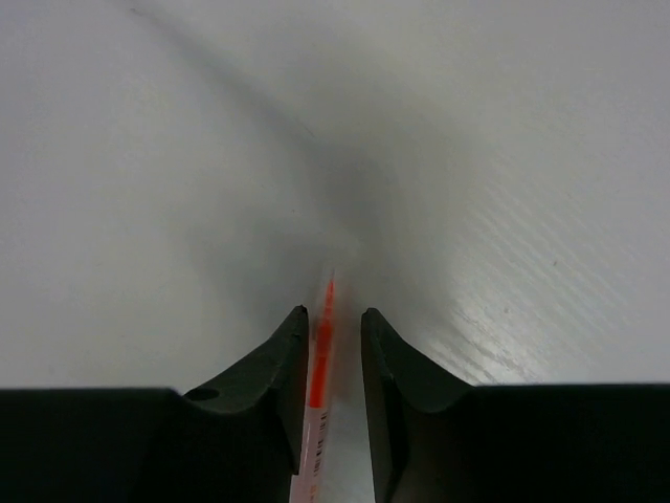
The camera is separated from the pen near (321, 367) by 152 millimeters.
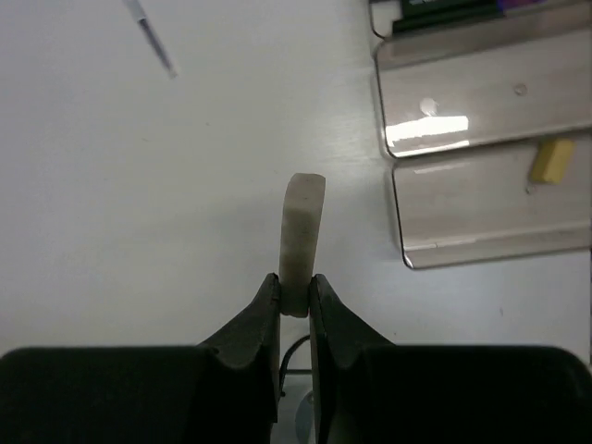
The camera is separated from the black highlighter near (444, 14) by 269 millimeters.
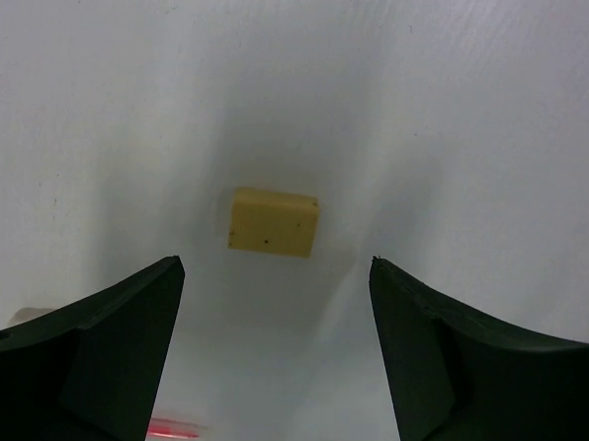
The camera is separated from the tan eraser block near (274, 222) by 144 millimeters.
